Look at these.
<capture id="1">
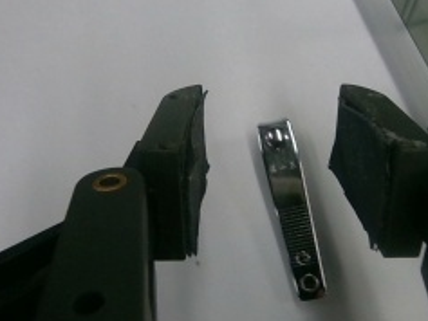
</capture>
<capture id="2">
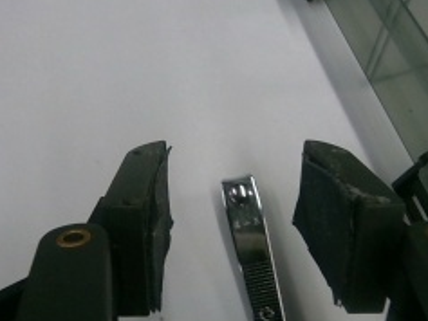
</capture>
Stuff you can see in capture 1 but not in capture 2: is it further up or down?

down

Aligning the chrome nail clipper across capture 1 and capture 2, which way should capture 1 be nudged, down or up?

down

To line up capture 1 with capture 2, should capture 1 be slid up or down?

down

